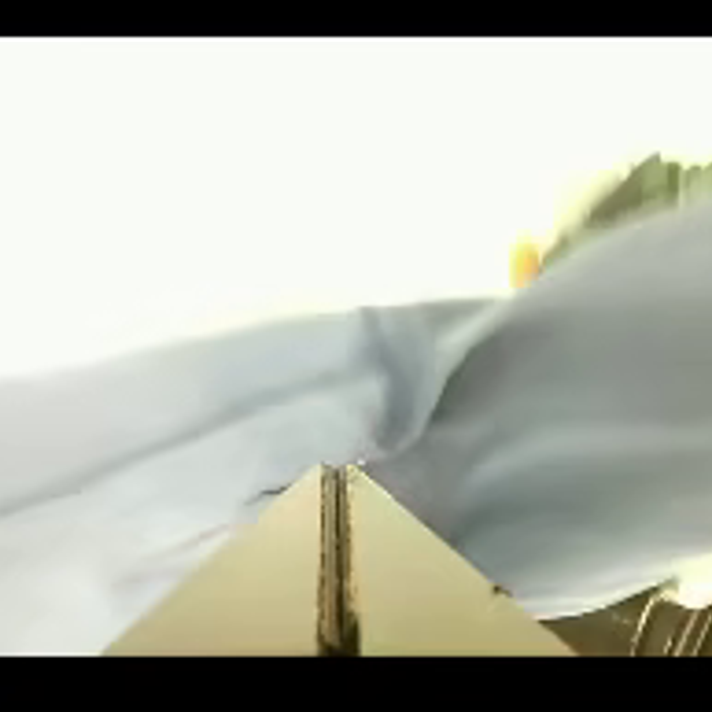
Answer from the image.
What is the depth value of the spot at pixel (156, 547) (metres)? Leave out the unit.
0.362
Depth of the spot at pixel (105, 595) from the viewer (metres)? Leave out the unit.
0.344
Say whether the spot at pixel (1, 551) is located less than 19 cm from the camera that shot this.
No
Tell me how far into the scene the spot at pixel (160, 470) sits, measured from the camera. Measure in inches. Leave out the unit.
14.3
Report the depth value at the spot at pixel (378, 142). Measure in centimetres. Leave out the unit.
45.0
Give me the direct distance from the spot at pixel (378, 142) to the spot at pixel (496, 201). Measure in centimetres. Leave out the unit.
12.1
